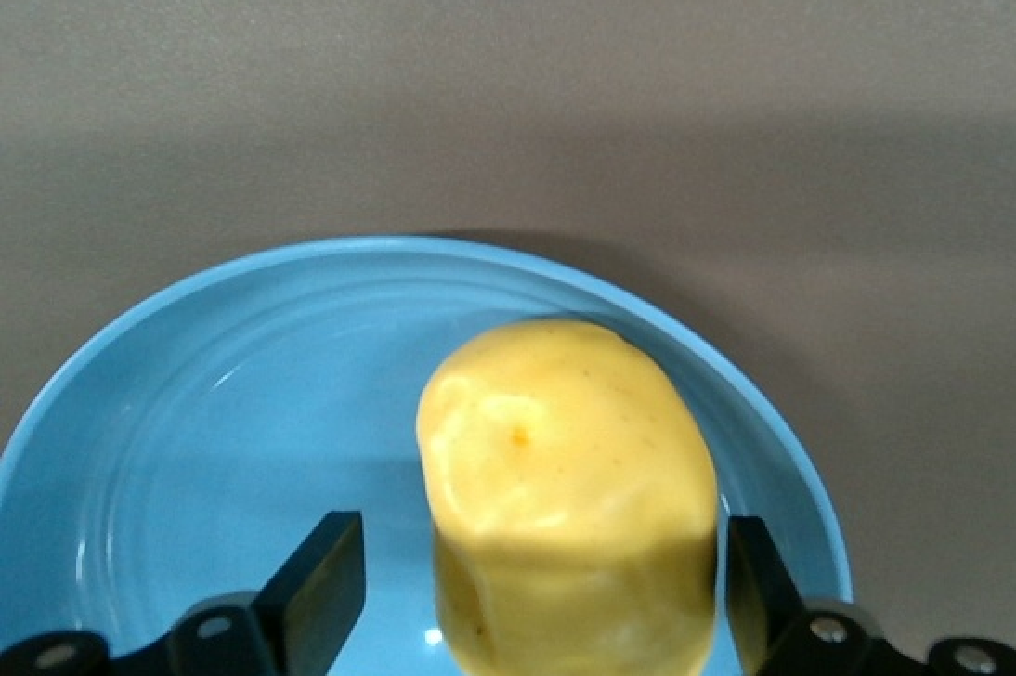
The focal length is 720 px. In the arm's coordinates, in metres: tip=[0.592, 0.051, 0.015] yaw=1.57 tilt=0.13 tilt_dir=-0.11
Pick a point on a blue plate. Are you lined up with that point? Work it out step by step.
Blue plate: pixel (242, 405)
Where the gripper would land: (551, 539)
Error right in the image ≈ -0.073 m
Error up in the image ≈ 0.028 m
Image right, in the arm's axes = (cos(yaw), sin(yaw)) = (cos(1.57), sin(1.57)) = (0.001, 1.000)
Image up, in the arm's axes = (-sin(yaw), cos(yaw)) = (-1.000, 0.001)
Move = error right · image right + error up · image up = -0.073 · (0.001, 1.000) + 0.028 · (-1.000, 0.001) = (-0.028, -0.073) m
Target = tip + move = (0.592, 0.051) + (-0.028, -0.073) = (0.564, -0.022) m
Distance to move = √((-0.028)² + (-0.073)²) = 0.078 m
Lined up (within 0.02 m)? 0.078 ≥ 0.02, so no
